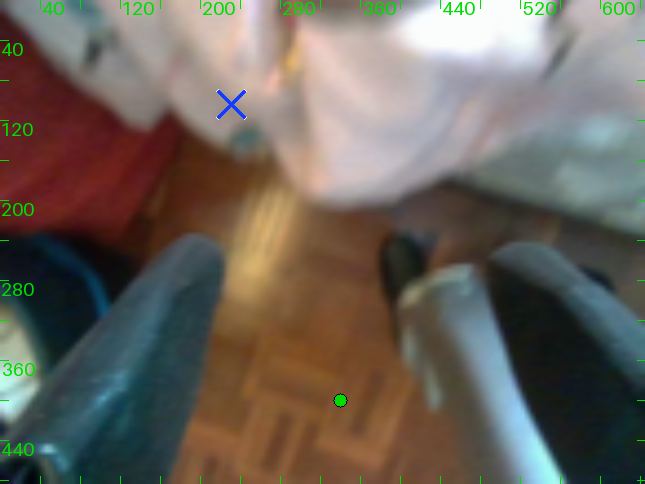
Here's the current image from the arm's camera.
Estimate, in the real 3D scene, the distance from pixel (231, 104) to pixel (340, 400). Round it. 0.55 m.
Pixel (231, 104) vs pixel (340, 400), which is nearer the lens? Pixel (231, 104).
